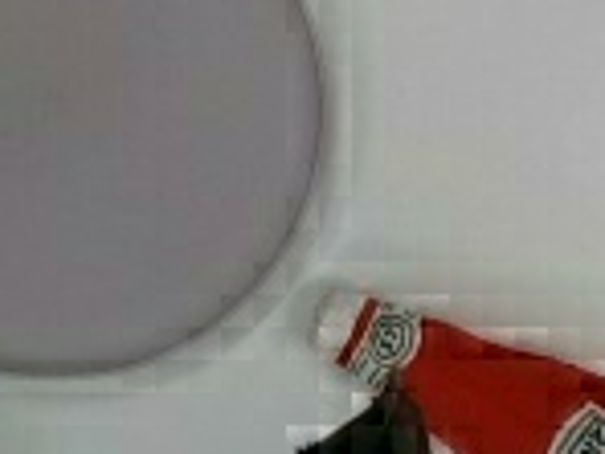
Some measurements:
From the viewpoint of this shot, is the point near x=553, y=439 under 900 mm away? (yes/no)
Yes.
Under 700 mm from the camera, the point at x=508, y=259? (yes/no)
Yes.
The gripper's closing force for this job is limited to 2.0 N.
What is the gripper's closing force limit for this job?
The closing force limit is 2.0 N.
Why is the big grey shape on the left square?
It isn't square; the big grey shape has a rounded, curved edge.
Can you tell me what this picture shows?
A blurry close-up shows a large round grey shape on a pale surface, with a red and white tube-like item and a dark object at the lower right.
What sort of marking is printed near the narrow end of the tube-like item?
A round black-and-white emblem
Quick one: depth of the point at x=549, y=394 in mm?
546
What distance is the point at x=398, y=341 from the camera at in mm?
557
